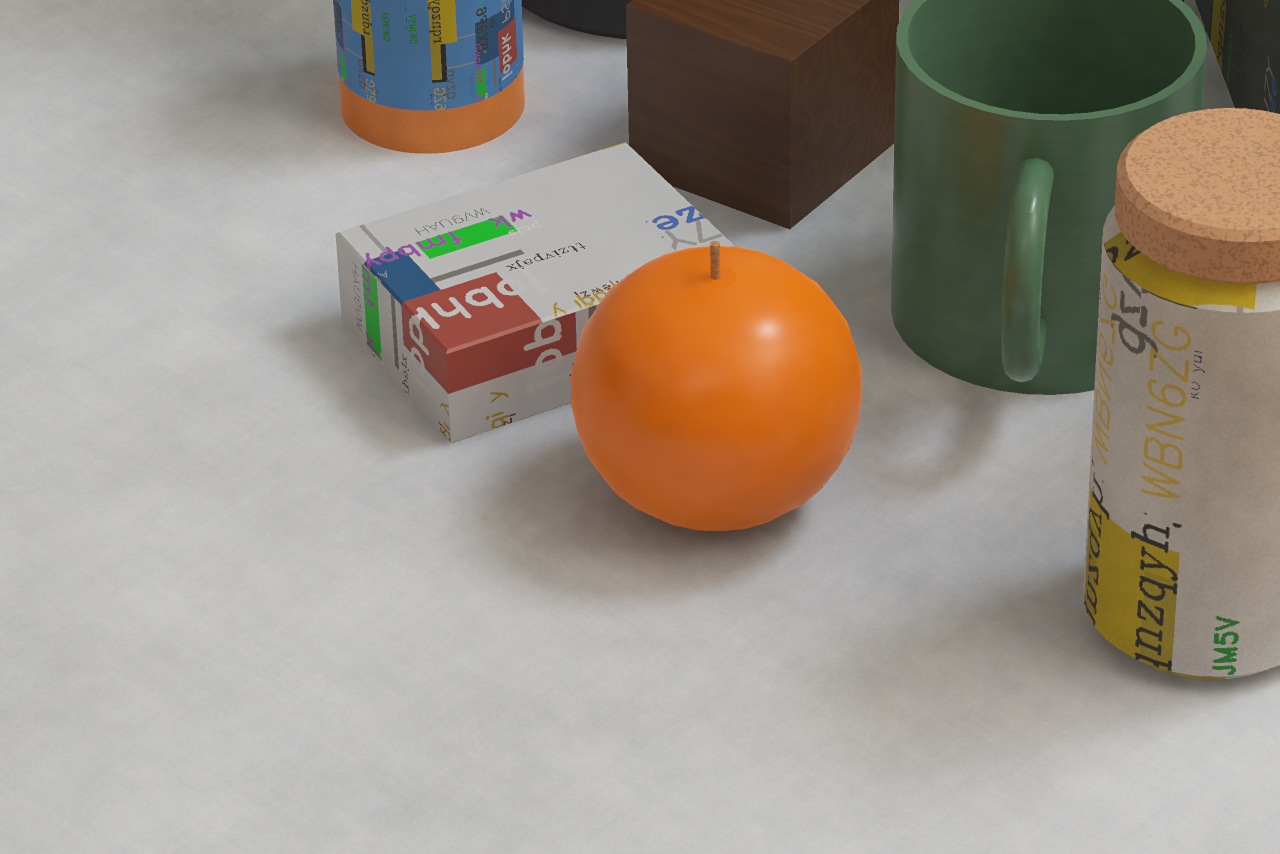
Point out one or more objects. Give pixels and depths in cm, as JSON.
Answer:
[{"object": "box", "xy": [506, 282], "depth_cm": 115.1}]

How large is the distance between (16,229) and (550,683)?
0.860ft

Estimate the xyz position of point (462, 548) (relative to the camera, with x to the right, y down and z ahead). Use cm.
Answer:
(-4.6, 3.2, 110.7)

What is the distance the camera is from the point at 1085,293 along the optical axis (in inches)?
44.83

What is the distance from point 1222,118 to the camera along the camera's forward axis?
1.02 m

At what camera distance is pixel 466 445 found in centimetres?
114.3

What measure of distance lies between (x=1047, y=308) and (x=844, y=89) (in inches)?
4.60

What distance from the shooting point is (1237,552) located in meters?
1.03

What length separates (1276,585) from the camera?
1.04 m

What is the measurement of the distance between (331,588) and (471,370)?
0.251ft

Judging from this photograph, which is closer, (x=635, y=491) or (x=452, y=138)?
(x=635, y=491)

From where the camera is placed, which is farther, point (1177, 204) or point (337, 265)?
point (337, 265)

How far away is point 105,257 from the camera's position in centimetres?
122.0

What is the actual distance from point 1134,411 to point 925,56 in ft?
0.60

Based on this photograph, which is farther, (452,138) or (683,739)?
(452,138)

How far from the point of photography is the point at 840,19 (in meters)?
1.21

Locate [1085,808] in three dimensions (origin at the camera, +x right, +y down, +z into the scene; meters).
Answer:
(0.107, 0.091, 1.020)

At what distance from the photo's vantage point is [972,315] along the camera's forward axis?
3.770ft
